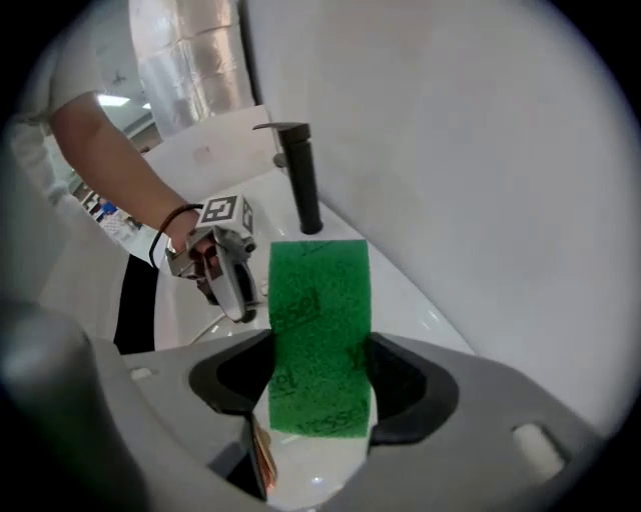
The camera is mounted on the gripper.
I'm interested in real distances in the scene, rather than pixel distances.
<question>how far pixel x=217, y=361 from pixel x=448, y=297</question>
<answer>It comes to 8.6 inches.</answer>
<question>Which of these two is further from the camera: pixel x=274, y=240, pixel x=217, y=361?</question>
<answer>That would be pixel x=274, y=240.</answer>
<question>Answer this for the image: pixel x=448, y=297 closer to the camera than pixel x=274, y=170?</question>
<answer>yes</answer>
